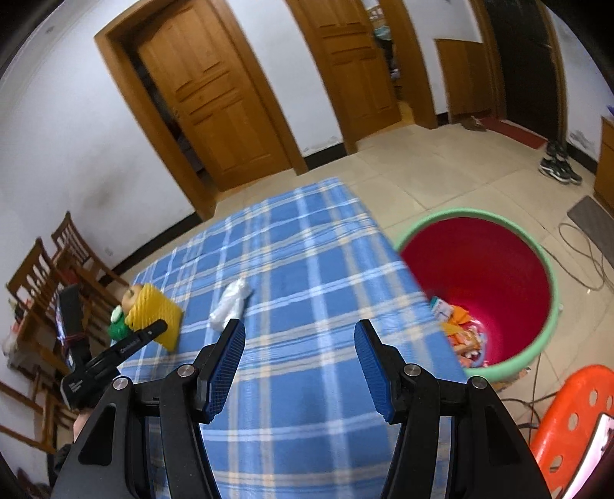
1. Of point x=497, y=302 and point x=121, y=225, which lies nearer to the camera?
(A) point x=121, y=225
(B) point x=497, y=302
B
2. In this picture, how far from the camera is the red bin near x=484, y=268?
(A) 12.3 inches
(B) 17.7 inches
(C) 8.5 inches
A
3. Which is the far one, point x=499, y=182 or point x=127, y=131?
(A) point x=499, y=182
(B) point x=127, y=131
B
